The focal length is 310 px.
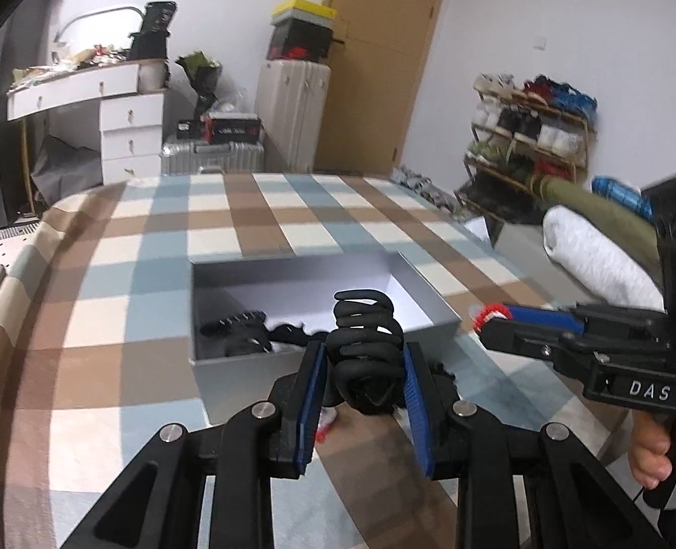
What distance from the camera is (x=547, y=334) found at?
0.123 m

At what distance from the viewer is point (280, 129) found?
1.404 meters

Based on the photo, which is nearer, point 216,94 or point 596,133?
point 596,133

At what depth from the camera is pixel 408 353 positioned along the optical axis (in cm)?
10.7

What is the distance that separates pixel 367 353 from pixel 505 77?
168.5cm

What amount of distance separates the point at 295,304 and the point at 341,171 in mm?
2115

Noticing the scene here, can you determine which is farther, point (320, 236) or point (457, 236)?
point (457, 236)

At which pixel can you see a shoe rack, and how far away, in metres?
(530, 132), 1.115 metres

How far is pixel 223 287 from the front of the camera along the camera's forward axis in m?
0.229

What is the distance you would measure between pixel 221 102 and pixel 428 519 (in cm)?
174.1

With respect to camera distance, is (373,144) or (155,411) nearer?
(155,411)

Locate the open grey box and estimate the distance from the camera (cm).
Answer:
(242,369), 15.2 cm

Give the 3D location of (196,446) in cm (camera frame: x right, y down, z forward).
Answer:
(-3.9, 4.6, 6.8)

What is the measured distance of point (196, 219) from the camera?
0.397 metres

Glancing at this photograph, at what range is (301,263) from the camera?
9.69 inches

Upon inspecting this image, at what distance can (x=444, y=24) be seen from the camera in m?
1.649

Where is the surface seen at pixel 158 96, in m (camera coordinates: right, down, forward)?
(-0.850, -0.814, 1.089)

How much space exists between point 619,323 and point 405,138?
2449 millimetres

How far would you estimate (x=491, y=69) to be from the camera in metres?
1.452
